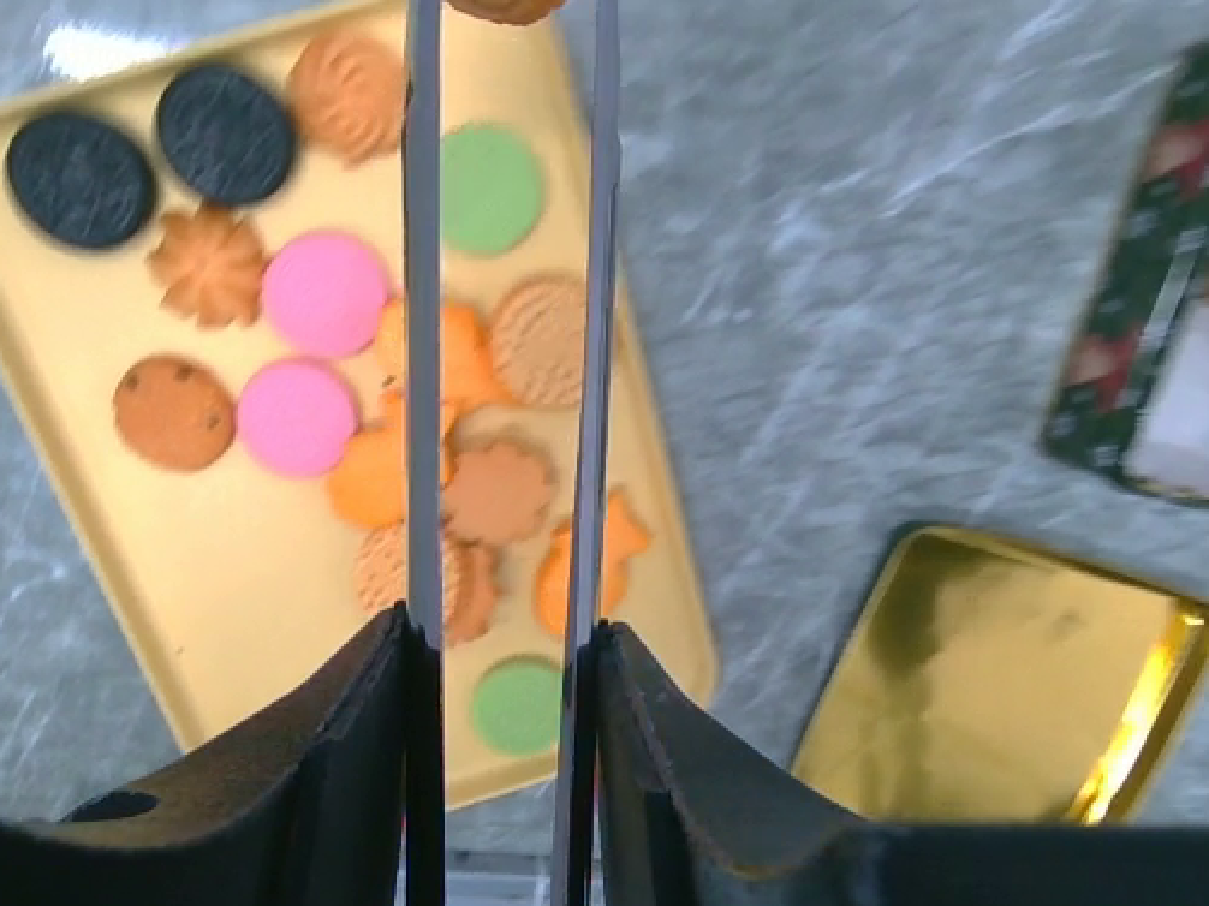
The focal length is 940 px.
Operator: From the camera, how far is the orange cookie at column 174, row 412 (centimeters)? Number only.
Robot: 34.4
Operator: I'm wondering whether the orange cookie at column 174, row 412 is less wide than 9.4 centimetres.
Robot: yes
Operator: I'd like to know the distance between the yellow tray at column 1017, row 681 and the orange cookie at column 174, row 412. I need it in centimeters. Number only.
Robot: 38.6
